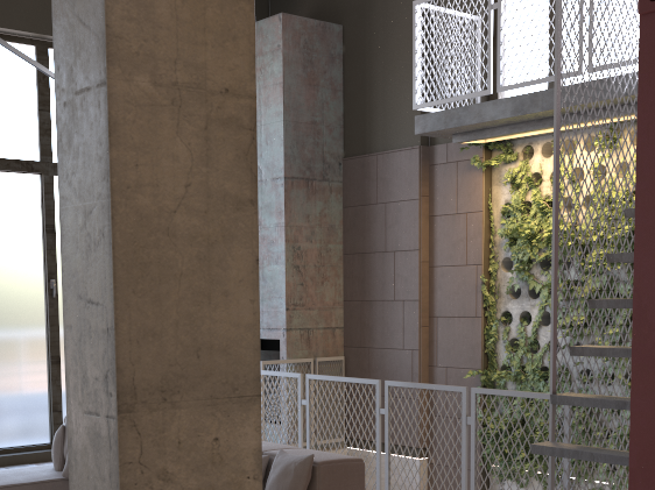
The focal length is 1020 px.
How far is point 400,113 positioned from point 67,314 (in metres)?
7.78

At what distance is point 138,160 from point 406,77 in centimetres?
782

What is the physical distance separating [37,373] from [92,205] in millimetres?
7871

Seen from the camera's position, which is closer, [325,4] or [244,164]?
[244,164]

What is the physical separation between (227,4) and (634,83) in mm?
4373

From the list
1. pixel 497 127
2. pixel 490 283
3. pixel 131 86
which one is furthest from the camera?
pixel 490 283

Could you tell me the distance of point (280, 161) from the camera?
10.8m

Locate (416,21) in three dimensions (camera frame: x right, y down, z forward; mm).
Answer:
(783, -1941, 9459)

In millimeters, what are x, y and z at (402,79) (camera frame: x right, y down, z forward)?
(750, -1630, 10655)

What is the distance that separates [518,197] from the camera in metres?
9.71

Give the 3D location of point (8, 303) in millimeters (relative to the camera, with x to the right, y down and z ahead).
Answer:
(-3219, 584, 10305)

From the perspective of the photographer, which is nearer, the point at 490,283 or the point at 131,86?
the point at 131,86

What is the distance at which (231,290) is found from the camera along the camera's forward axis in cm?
323

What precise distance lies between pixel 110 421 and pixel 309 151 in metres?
8.18

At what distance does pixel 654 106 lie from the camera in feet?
16.5

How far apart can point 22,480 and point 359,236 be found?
17.3 feet

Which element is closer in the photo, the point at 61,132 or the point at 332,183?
the point at 61,132

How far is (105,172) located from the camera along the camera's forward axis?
3002 millimetres

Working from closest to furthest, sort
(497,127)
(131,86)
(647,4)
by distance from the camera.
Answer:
(131,86), (647,4), (497,127)

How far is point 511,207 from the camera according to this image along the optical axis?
32.0 ft

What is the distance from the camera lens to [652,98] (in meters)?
5.03

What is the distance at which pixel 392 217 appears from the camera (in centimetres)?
1068

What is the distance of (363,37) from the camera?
11129 mm
